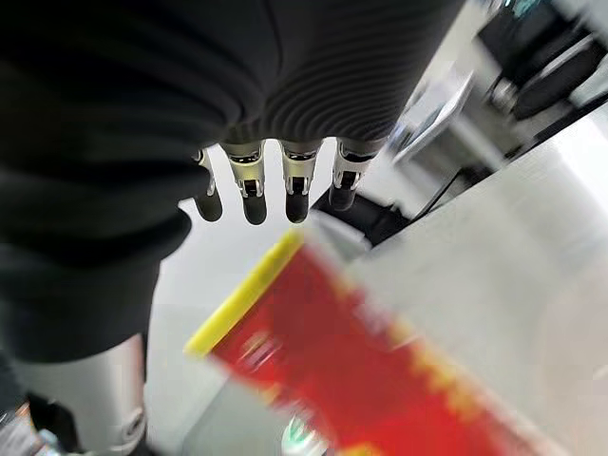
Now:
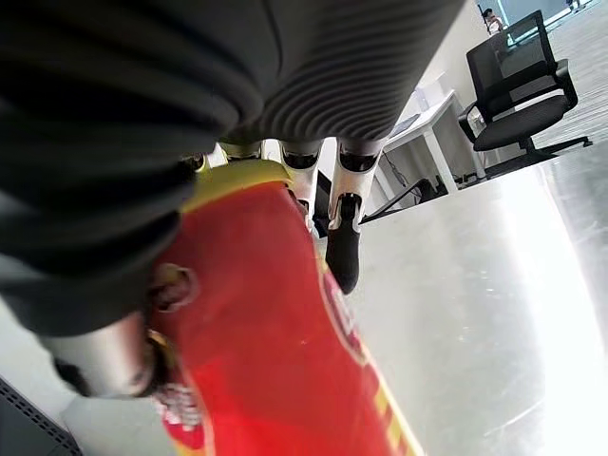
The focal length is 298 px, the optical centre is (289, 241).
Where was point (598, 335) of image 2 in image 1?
out of view
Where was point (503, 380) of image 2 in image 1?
[582, 340]
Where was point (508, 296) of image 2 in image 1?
[571, 259]
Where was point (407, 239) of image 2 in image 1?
[457, 230]
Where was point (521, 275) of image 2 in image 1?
[579, 236]
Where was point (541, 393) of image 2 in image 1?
out of view
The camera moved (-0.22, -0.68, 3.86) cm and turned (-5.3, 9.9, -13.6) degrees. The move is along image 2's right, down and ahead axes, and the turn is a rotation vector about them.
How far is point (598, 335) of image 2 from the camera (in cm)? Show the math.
In image 1: out of view, so can't triangulate
Depth ≈ 20.5 cm
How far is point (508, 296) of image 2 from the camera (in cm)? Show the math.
In image 1: (571, 259)
Lens distortion: small
Corrected for the turn = (571, 259) rotated by (5.3, -9.9, 13.6) degrees = (478, 282)
Disparity in x = 478 − 508 = -30 px
Pixels from centre = 478 − 289 = 189 px
Depth = (focal length × move right − pixels from centre × move ahead) ÷ disparity = (298 × (-0.22) − 189 × 3.86) ÷ (-30) = (-65.56 − 729.54) ÷ (-30) = -795.1 ÷ (-30) = 26.5 cm
